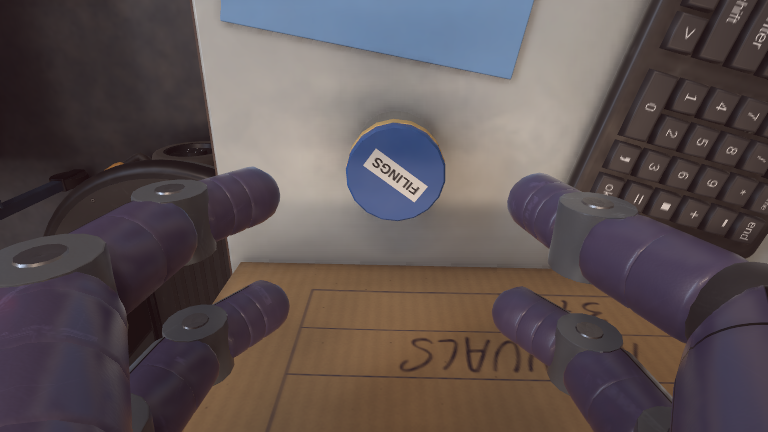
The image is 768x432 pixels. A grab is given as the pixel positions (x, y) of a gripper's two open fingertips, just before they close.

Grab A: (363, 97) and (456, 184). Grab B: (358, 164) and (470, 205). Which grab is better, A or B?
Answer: A

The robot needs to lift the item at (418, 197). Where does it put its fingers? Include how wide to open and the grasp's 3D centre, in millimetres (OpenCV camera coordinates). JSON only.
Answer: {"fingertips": [[334, 160], [457, 159]], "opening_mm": 76, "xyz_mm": [7, -35, 264]}

